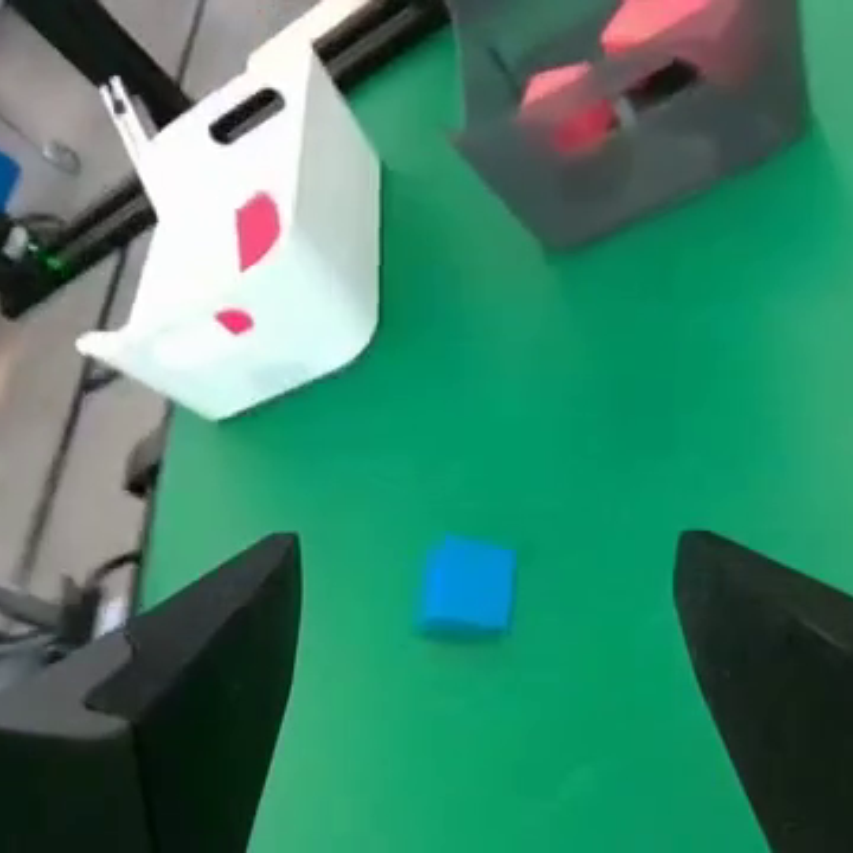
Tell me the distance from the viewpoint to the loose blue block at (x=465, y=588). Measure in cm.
26.2 cm

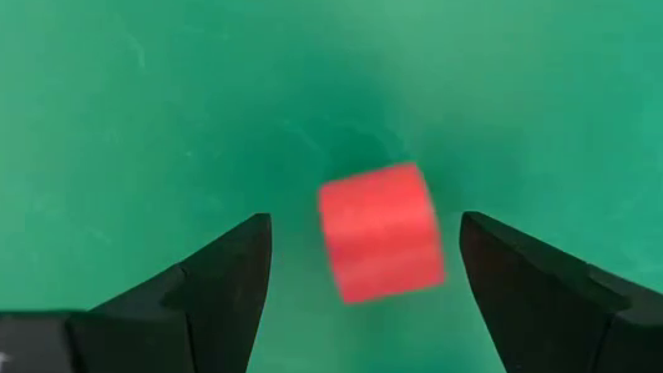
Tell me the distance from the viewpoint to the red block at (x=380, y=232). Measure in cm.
8.9 cm

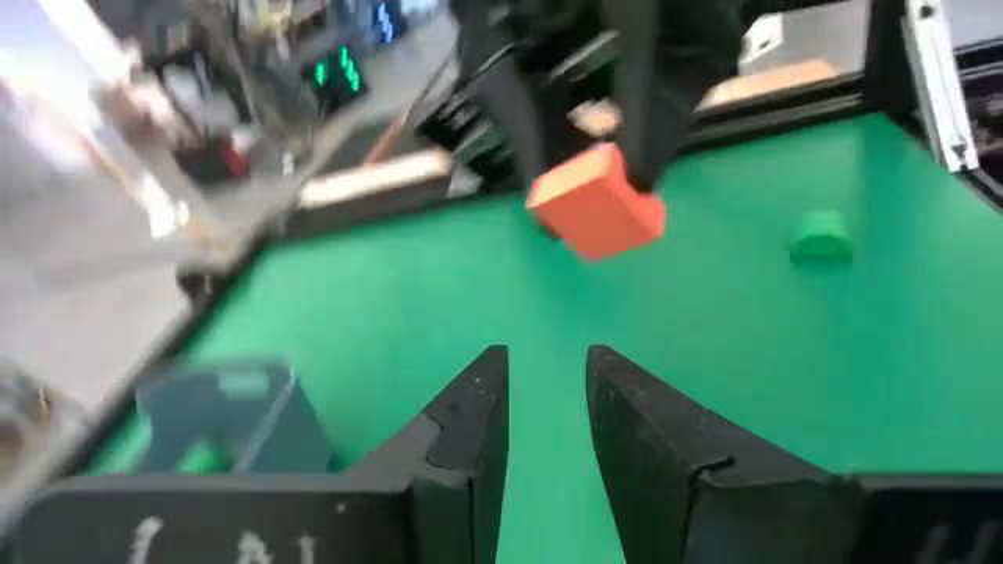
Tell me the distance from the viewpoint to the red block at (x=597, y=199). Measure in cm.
15.6 cm

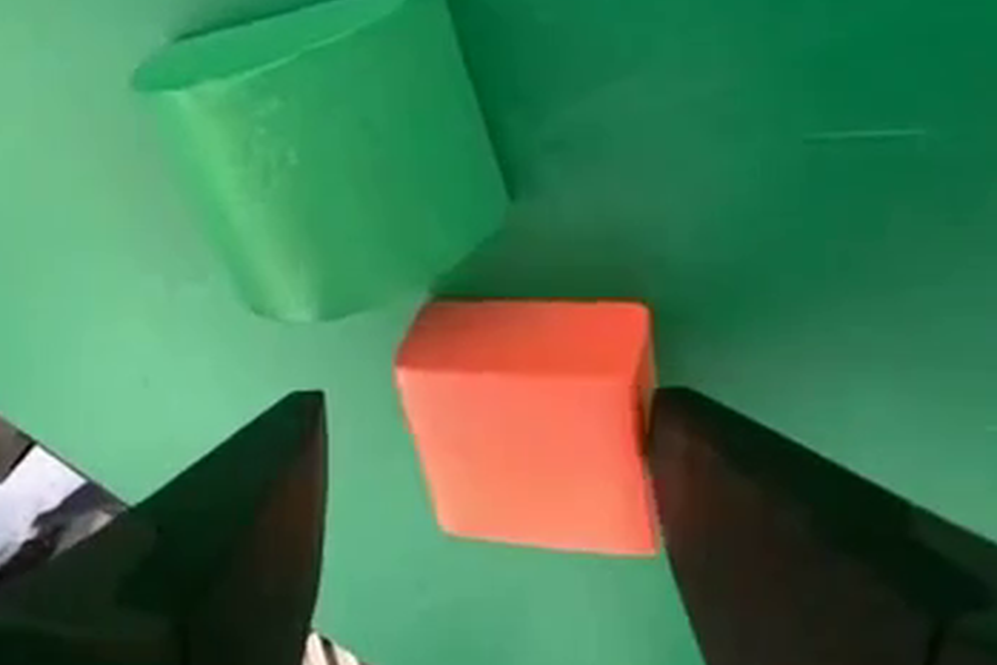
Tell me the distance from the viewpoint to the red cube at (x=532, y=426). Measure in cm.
10.8 cm

